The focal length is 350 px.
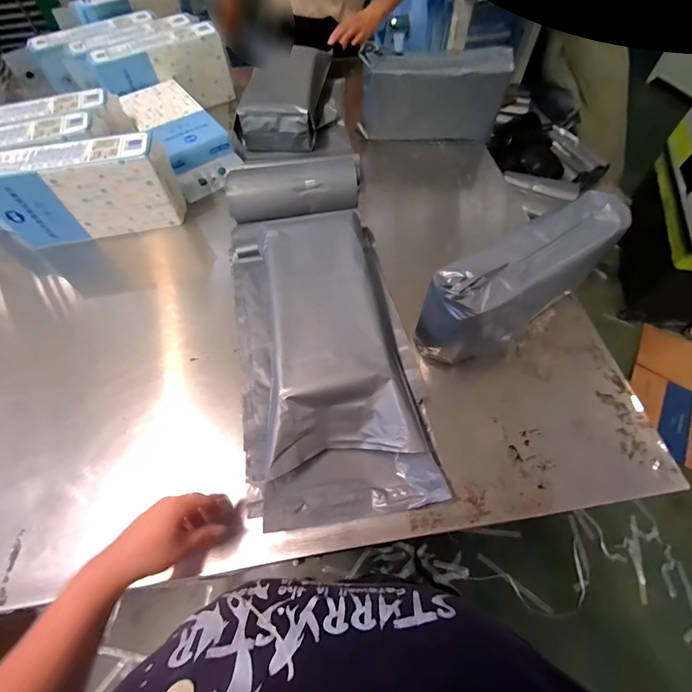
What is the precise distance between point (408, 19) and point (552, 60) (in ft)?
3.046

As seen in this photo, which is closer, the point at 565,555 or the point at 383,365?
the point at 383,365

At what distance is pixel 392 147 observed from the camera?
95.9 centimetres

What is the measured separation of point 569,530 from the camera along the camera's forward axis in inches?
51.36

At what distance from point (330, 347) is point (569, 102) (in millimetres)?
1835

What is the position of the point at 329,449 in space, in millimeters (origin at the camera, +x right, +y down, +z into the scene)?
(-23, 148, 504)

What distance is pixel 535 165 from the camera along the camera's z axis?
55.94 inches

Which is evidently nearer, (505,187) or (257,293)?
(257,293)

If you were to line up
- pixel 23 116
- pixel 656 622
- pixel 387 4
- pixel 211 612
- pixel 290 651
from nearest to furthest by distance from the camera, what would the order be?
1. pixel 290 651
2. pixel 211 612
3. pixel 23 116
4. pixel 387 4
5. pixel 656 622

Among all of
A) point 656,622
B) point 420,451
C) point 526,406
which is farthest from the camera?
point 656,622

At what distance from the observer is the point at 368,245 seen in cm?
72.1

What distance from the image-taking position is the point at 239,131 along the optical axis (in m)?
0.856

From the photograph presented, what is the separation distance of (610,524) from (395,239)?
1.347m

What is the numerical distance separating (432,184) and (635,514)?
4.727ft

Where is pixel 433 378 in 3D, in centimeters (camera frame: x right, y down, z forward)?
(15.1, 5.7, 60.5)

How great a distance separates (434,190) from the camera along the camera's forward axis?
930mm

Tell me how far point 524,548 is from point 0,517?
1.457m

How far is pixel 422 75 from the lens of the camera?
0.841 m

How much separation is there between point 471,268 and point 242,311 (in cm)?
40.2

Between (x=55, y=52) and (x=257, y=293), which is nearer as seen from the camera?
(x=257, y=293)

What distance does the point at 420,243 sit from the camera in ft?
3.185

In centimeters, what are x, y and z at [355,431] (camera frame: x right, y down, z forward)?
(1.3, 12.1, 49.7)

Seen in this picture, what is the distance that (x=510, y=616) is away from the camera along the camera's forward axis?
1153 mm
